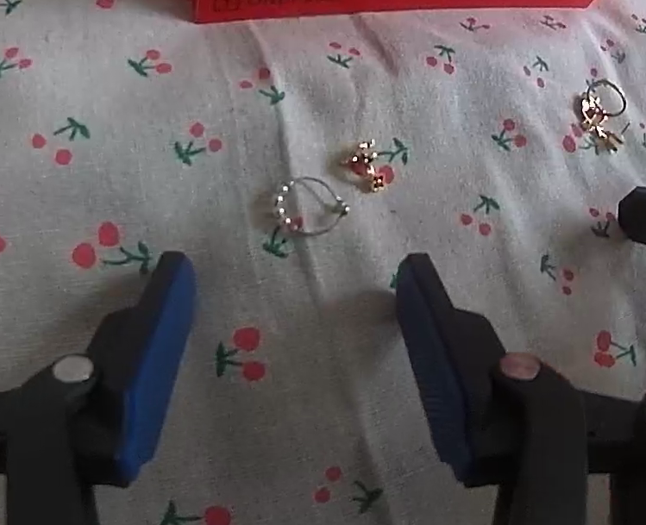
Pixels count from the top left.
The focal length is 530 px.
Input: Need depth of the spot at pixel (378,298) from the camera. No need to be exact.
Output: roughly 13 cm
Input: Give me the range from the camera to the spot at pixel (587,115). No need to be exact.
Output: roughly 17 cm
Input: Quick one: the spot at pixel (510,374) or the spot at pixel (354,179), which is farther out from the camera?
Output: the spot at pixel (354,179)
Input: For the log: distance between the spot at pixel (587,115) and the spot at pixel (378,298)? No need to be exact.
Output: roughly 11 cm
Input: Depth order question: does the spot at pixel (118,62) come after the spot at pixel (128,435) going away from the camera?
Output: yes
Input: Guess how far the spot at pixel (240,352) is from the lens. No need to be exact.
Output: roughly 12 cm
